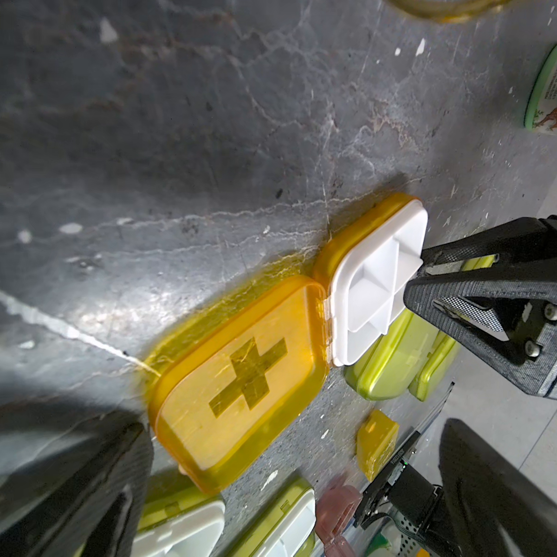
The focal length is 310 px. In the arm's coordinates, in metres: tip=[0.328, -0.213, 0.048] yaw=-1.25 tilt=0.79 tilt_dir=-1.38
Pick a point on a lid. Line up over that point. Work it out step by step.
Lid: at (238, 387)
Where the gripper would land: (236, 382)
Offset right in the picture ≈ 0.000 m
Offset up in the picture ≈ -0.003 m
Picture right, in the arm's axes = (cos(yaw), sin(yaw)) = (cos(-1.25), sin(-1.25)) = (0.315, -0.949)
Picture up, in the arm's axes = (-sin(yaw), cos(yaw)) = (0.949, 0.315)
Move = offset right × picture right + offset up × picture up = 0.000 × (0.315, -0.949) + (-0.003) × (0.949, 0.315) = (-0.003, -0.001) m
Goal = tip + move = (0.328, -0.213) + (-0.003, -0.001) = (0.325, -0.214) m
Distance to move = √((-0.003)² + (-0.001)²) = 0.003 m
Lined up already (within 0.02 m)? 0.003 < 0.02, so yes
